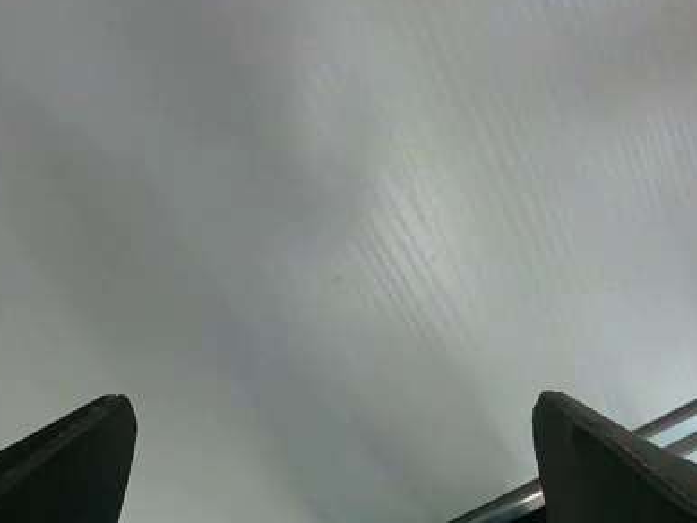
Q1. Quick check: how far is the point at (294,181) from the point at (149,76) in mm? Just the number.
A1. 67

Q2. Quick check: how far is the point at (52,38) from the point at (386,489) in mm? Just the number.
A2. 237

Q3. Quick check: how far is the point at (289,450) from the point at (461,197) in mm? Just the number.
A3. 135

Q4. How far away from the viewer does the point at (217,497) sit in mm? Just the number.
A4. 316

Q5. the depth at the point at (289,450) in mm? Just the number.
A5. 313

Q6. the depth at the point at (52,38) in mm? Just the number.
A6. 259

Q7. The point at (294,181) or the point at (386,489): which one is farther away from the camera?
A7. point at (386,489)

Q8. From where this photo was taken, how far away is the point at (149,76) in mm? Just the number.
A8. 266

